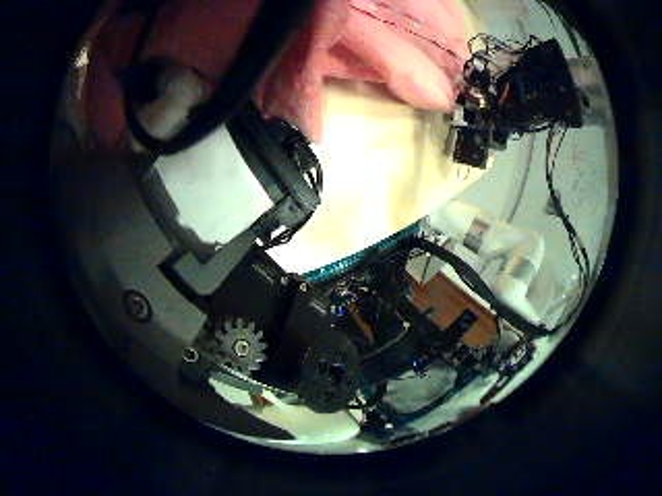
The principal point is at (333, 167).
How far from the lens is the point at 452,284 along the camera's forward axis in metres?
0.957

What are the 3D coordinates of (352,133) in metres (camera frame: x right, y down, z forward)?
(0.022, -0.039, 0.174)

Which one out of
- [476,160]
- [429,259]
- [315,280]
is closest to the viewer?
[476,160]

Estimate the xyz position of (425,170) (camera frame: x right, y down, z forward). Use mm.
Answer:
(159, 5, 247)

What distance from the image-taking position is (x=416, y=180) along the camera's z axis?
0.803 ft

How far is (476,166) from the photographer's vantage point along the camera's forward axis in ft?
0.647

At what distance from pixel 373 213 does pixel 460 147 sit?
0.194 meters

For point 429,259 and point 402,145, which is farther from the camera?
point 429,259

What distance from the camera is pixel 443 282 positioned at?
1016 mm

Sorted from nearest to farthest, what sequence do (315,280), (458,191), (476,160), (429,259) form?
(476,160), (315,280), (458,191), (429,259)

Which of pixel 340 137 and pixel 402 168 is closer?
pixel 340 137

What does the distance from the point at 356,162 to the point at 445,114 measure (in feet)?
0.666

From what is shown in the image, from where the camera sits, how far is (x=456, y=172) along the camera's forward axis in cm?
30.2

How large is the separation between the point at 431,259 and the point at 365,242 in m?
1.032

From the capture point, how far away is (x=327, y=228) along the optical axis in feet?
0.649

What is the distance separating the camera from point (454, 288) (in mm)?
911

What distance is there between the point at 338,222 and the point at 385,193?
0.266 feet

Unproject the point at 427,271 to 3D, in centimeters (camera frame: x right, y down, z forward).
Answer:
(71.4, 79.5, 93.1)

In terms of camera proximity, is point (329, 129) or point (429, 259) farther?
point (429, 259)

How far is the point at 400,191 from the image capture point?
0.234m

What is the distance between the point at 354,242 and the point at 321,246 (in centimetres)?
5.5

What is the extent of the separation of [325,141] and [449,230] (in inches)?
14.28

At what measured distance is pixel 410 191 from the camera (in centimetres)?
24.5
